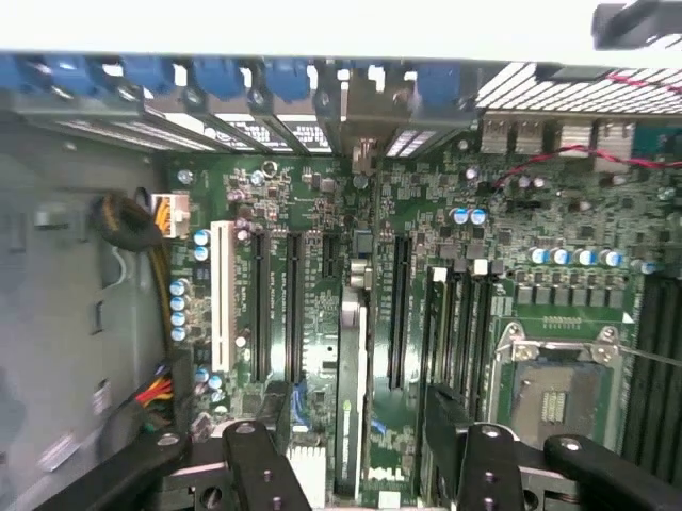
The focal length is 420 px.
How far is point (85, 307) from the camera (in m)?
0.184
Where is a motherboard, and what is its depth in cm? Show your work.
Location: (515, 329)
Endpoints: (173, 336), (638, 314)
Size in pixels = √((638 - 173)² + (336 - 314)²) = 466 px
Real size ≈ 27.2 cm
Depth = focal length · real size / size in pixels = 420 · 27.2 / 466 = 24.5 cm
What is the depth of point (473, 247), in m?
0.237
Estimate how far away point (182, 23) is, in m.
0.085
